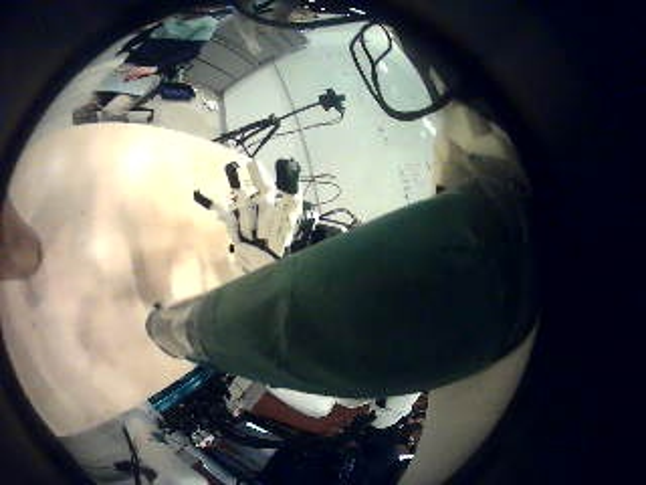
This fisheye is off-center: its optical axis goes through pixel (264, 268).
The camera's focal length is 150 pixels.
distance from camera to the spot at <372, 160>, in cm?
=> About 70 cm.
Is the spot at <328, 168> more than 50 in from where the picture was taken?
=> No.
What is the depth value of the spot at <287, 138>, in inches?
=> About 37 in.
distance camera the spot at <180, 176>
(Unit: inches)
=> About 15 in.
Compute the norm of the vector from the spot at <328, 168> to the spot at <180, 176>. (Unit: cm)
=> About 95 cm.
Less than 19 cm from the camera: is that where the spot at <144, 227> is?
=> No.
